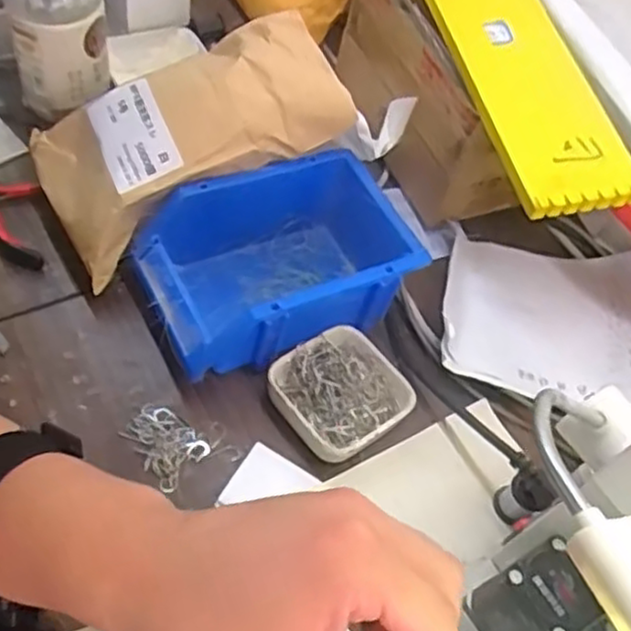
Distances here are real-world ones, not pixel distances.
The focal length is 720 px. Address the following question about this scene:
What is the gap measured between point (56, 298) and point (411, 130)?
0.313 meters

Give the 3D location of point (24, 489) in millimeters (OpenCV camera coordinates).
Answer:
(-118, 70, 281)

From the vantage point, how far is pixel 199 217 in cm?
52.4

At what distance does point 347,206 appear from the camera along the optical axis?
22.53 inches

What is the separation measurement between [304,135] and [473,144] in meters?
0.127

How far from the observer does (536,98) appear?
1.713 feet

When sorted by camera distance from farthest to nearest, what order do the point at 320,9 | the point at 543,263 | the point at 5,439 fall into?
1. the point at 320,9
2. the point at 543,263
3. the point at 5,439

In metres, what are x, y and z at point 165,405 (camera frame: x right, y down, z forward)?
(-0.103, 0.062, 0.487)

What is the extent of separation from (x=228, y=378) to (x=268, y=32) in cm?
25.2

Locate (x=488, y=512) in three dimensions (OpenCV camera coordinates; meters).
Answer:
(0.116, 0.132, 0.486)

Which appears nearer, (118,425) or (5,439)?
(5,439)

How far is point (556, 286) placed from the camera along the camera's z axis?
59.7 centimetres

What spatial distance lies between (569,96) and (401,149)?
14.1cm

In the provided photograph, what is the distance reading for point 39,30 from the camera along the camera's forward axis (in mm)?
557

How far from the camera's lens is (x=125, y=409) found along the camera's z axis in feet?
1.567

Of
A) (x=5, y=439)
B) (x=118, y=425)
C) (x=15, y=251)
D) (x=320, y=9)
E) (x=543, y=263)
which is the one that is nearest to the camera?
(x=5, y=439)

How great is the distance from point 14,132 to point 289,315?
1.054 feet

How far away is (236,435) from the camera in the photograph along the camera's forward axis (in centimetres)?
48.6

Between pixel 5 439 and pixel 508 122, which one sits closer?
pixel 5 439

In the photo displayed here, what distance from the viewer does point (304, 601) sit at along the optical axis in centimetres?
24.2

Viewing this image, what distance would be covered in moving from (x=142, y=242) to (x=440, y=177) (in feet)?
0.795

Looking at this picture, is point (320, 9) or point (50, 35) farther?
point (320, 9)

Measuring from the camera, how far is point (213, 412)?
1.615 feet
